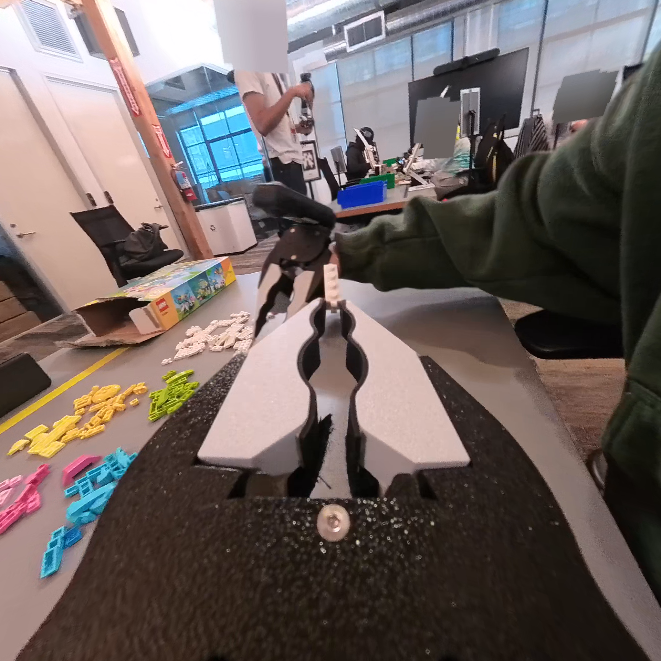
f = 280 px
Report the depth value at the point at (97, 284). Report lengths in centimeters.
~361.7 centimeters.
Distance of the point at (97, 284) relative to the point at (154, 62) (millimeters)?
~3120 millimeters.
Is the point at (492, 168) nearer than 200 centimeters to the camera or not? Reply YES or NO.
NO.
